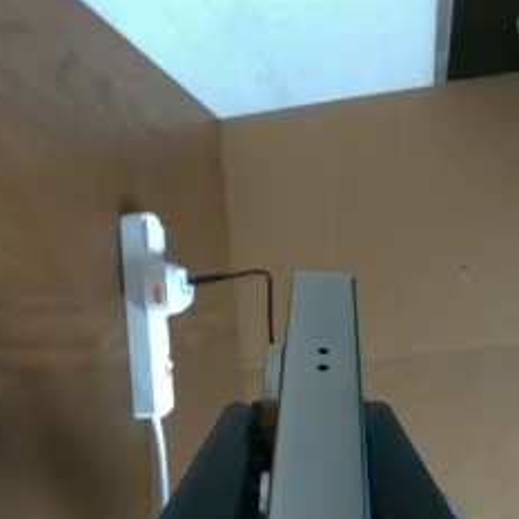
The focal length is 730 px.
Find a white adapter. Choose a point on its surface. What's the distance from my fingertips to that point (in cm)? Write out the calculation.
Where the fingertips would meet: pixel (304, 441), depth ≈ 9.5 cm
White adapter: pixel (159, 292), depth ≈ 71.0 cm
Ahead = object depth - fingertip depth = 71.0 - 9.5 = 61.5 cm
Right of the fingertips ≈ -14.8 cm
Down from the fingertips ≈ 7.1 cm
Straight-line distance = √(ahead² + right² + down²) = √(61.5² + (-14.8)² + 7.1²) = 63.7 cm
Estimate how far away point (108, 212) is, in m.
0.728
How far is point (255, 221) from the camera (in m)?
1.158
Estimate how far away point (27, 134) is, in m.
0.587
